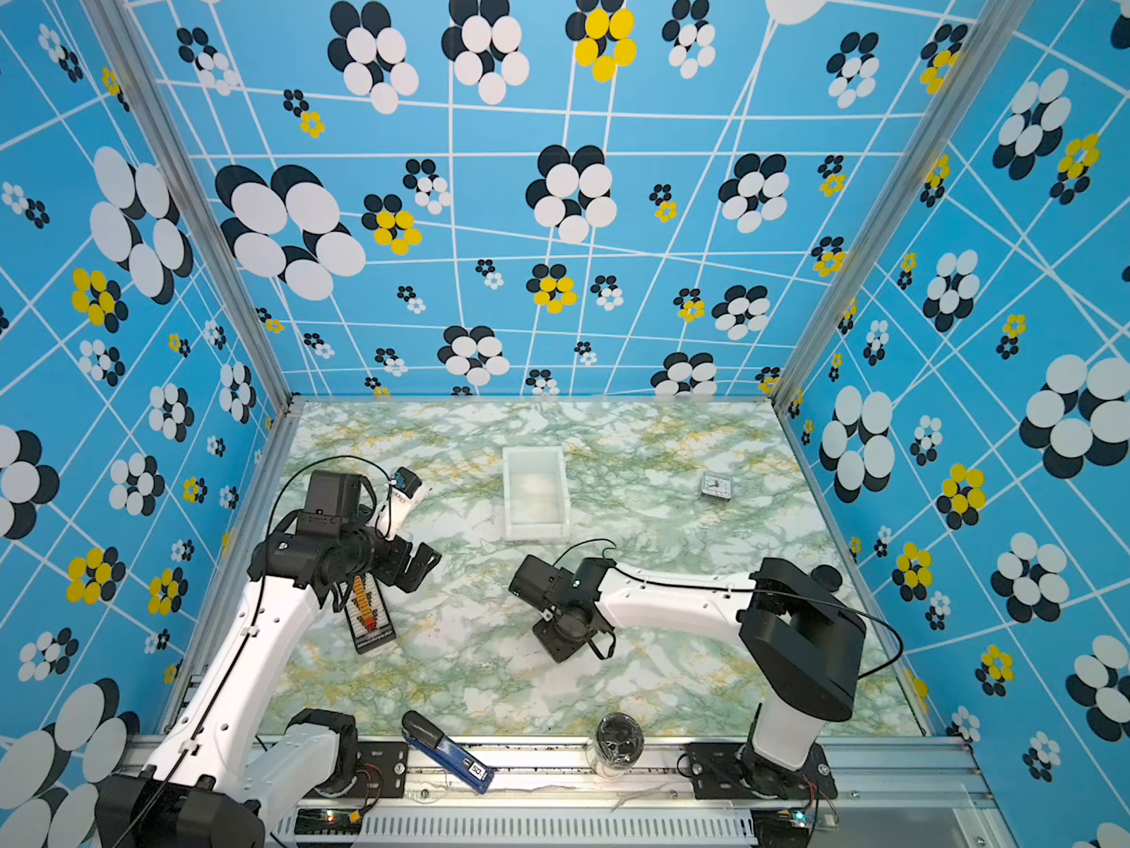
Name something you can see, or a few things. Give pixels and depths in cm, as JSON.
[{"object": "small silver square object", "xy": [716, 485], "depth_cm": 104.2}]
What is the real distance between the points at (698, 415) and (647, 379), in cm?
14.6
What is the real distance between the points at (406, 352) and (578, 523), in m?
0.535
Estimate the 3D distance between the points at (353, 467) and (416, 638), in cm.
40.0
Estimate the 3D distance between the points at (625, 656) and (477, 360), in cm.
68.6
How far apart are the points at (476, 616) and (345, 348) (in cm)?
64.8
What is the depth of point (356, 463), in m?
1.111
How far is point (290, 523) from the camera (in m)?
0.603
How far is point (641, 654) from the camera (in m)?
0.858
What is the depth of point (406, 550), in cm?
67.9
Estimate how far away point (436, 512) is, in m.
1.035
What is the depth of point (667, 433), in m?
1.162
